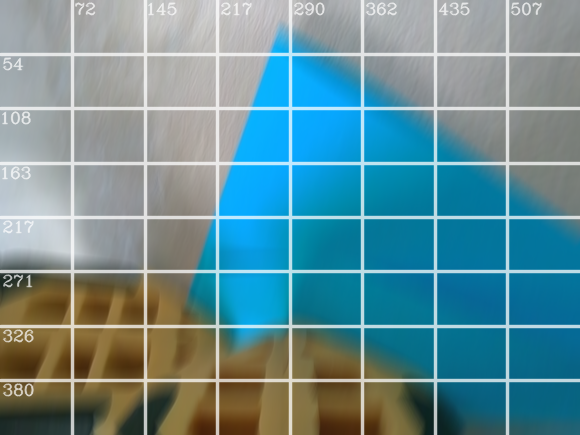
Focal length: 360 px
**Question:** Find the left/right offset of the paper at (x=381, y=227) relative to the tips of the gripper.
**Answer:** Should be 0.6 inches to the right.

